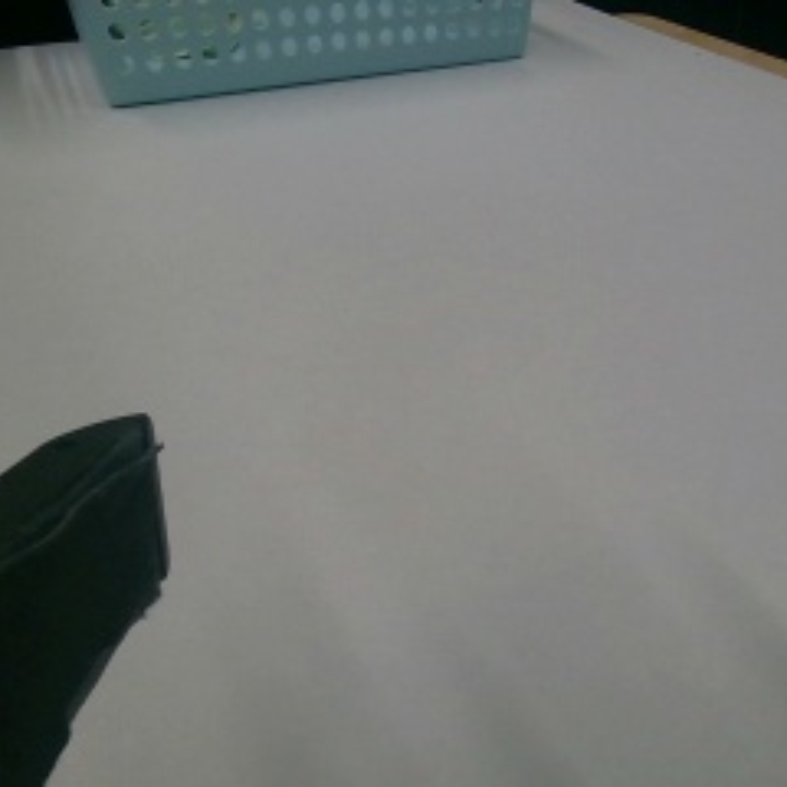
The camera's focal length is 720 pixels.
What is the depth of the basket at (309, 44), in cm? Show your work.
Actual span ≈ 26.6 cm
Opposite edges: (90, 54), (523, 54)
Apparent span = 523 - 90 = 433 px
Distance from the camera = focal length * actual span / apparent span = 720 * 26.6 / 433 = 44.2 cm
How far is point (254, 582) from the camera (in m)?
0.161
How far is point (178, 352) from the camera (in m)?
0.226
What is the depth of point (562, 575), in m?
0.165
